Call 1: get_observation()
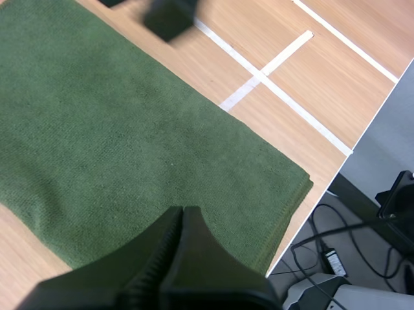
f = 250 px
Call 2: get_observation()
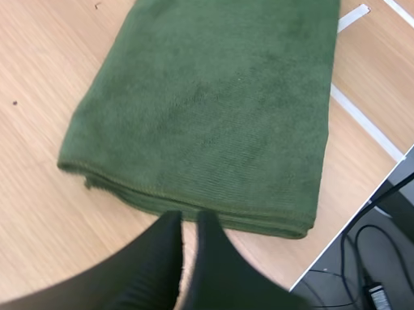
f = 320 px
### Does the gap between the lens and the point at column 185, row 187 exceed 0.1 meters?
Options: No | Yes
Yes

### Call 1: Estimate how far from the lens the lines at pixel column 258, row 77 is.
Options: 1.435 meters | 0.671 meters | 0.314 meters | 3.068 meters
0.314 meters

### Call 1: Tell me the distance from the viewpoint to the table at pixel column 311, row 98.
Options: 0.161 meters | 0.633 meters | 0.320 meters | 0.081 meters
0.320 meters

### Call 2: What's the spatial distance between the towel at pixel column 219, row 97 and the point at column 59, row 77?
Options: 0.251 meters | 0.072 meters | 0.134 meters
0.134 meters

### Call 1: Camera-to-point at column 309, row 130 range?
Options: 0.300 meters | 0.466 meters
0.300 meters

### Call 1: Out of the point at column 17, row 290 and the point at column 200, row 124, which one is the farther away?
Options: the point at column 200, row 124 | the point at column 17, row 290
the point at column 200, row 124

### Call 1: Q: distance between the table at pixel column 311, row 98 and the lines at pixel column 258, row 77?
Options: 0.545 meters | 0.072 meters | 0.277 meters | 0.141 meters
0.072 meters

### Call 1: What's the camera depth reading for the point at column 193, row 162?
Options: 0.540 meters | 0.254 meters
0.254 meters

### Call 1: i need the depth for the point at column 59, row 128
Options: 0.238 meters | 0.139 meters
0.238 meters

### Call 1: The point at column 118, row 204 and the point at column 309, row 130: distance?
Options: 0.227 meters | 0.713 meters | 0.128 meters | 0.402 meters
0.227 meters

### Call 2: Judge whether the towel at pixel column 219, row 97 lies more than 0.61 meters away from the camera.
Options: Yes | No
No

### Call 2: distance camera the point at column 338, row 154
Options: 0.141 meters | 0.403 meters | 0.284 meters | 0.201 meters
0.284 meters

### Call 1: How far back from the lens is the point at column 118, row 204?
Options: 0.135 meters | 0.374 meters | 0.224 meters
0.224 meters

